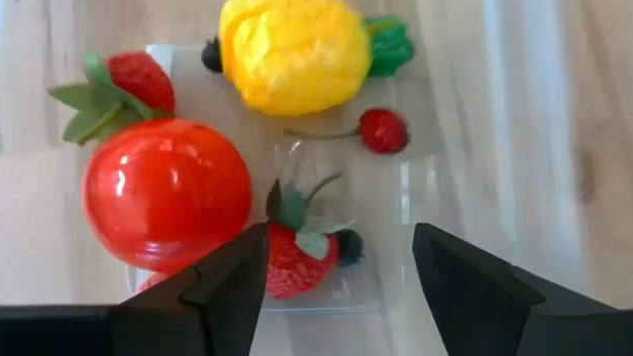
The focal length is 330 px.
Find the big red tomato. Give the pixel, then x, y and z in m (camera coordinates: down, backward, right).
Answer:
(163, 190), at (0.004, -0.102, -0.047)

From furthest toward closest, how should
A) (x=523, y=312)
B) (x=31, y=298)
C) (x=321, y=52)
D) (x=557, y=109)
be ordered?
(x=557, y=109) > (x=31, y=298) > (x=321, y=52) > (x=523, y=312)

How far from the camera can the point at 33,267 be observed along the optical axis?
0.142 meters

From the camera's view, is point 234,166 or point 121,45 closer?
point 234,166

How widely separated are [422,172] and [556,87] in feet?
0.287

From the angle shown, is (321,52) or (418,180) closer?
(321,52)

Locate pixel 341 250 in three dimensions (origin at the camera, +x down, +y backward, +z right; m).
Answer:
(0.031, -0.142, 0.010)

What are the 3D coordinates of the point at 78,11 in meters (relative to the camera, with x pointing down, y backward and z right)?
(-0.080, -0.158, -0.113)

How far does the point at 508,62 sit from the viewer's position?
0.562 ft

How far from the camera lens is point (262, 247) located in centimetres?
9.4

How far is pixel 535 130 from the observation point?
0.550ft

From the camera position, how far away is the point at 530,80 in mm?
171

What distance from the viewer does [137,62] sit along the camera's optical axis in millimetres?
129

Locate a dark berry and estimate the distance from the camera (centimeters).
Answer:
(346, 246), 14.4 centimeters

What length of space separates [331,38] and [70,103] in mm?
100

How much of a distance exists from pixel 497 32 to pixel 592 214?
4.13 inches

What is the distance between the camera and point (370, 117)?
15.2 centimetres

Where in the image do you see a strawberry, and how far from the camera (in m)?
[295,255], 0.129 m

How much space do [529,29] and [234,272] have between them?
0.638 feet

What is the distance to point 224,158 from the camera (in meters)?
0.115

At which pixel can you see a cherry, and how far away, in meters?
(383, 130), 0.147 meters
